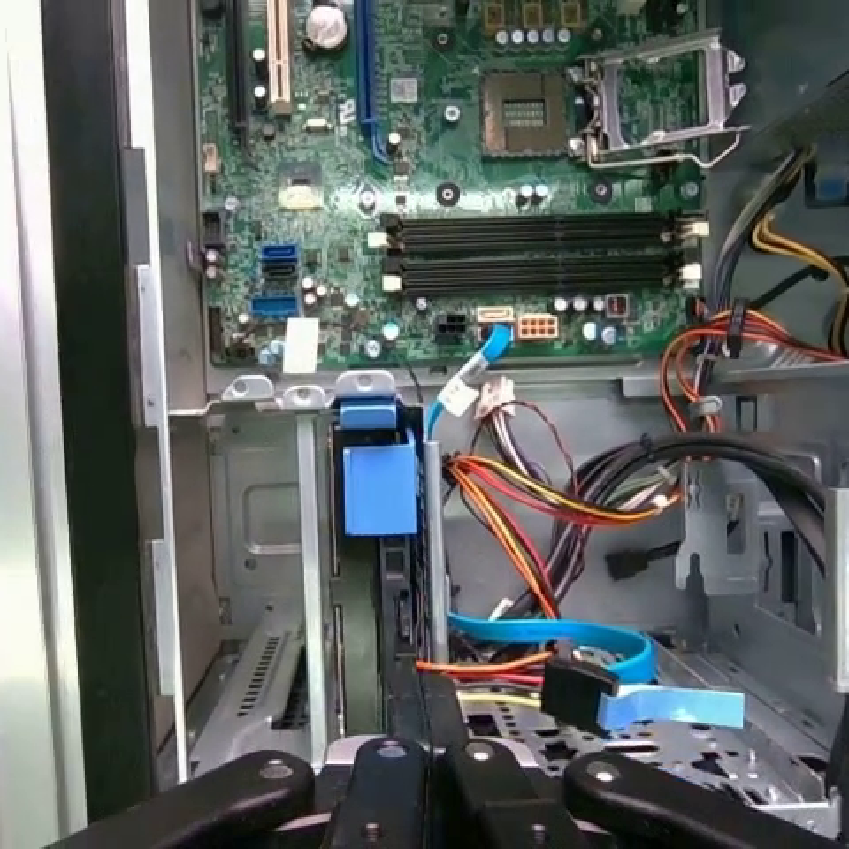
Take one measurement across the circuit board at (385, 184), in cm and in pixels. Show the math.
True span ≈ 24.2 cm
Edges: (204, 184), (701, 184)
Span in pixels = 701 − 204 = 497 px
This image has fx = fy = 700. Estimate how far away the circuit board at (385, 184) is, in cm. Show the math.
Distance = focal length × true span / span in pixels = 700 × 24.2 / 497 = 34.1 cm
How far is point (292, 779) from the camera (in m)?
0.101
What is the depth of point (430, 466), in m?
0.215
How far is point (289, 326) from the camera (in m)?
0.287
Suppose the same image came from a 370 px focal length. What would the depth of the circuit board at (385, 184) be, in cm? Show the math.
Distance = focal length × true span / span in pixels = 370 × 24.2 / 497 = 18.0 cm
